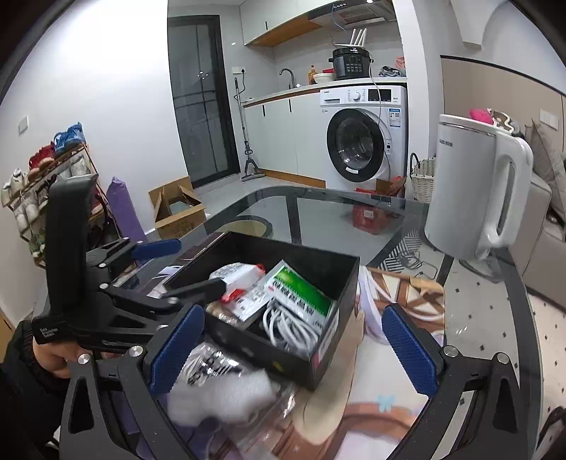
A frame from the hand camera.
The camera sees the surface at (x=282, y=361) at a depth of 14.7 centimetres.
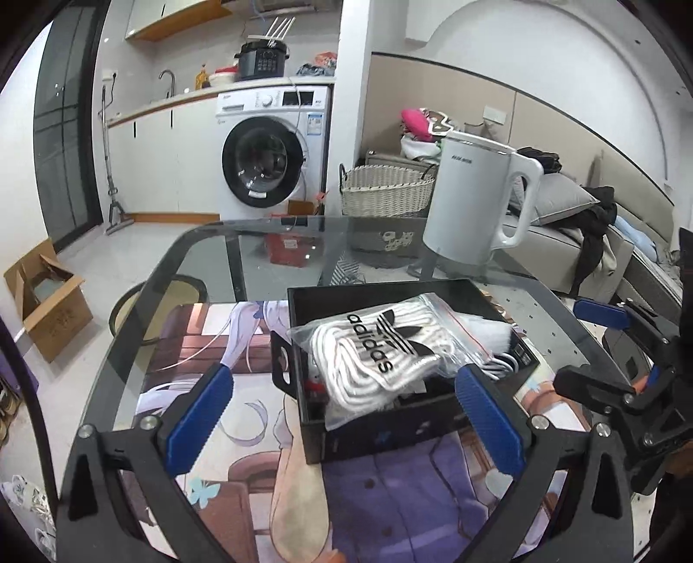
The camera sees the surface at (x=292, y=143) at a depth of 107.7 centimetres.
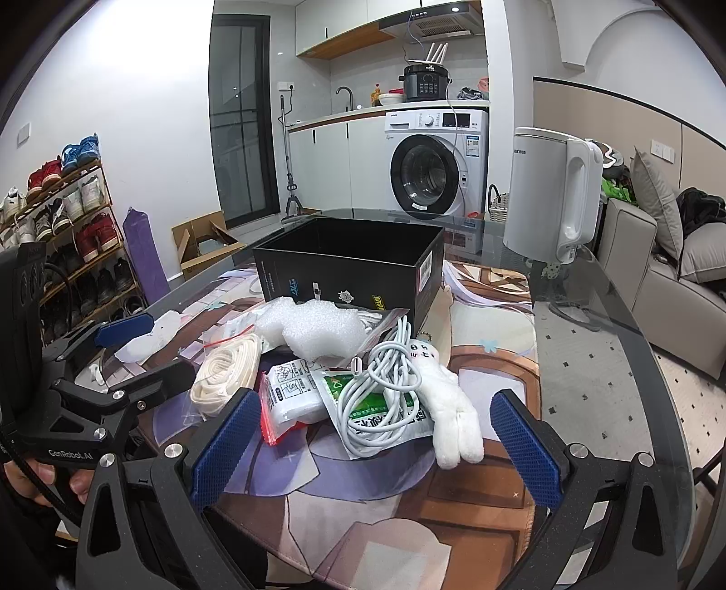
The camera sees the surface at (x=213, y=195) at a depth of 131.7 centimetres.
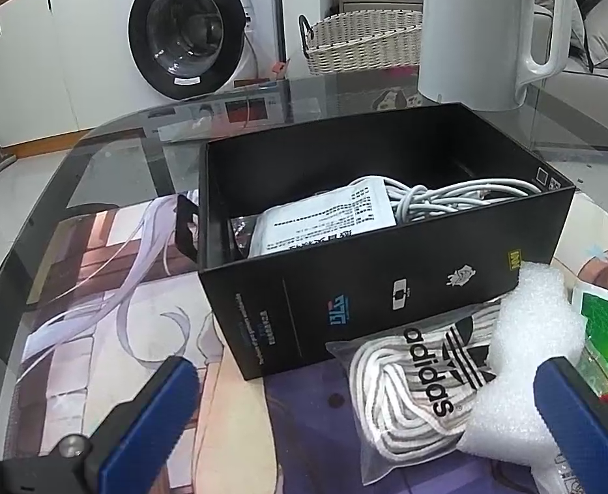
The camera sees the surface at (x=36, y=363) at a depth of 20.8 centimetres.
